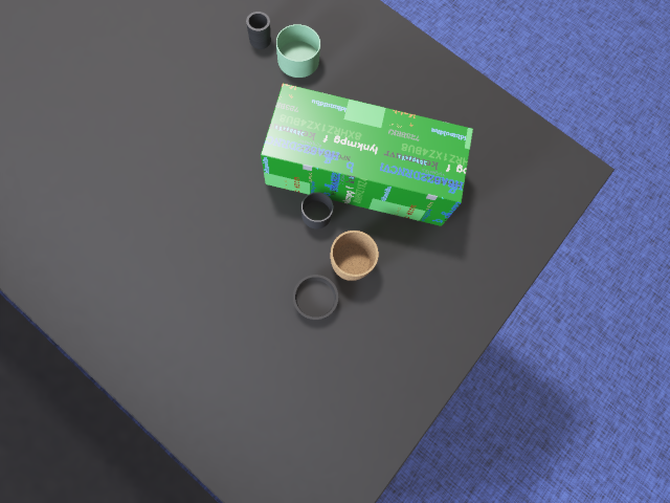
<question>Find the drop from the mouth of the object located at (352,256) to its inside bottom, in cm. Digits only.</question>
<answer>3.7</answer>
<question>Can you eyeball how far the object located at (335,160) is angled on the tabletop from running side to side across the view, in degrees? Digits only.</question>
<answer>13</answer>
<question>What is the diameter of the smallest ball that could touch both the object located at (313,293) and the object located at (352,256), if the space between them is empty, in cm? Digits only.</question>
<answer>1.2</answer>
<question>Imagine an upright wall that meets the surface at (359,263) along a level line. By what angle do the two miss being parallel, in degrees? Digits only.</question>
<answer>90</answer>
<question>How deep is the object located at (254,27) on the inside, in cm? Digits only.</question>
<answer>3.6</answer>
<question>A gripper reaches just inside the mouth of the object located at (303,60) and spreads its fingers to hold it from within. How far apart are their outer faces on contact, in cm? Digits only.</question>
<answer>6.0</answer>
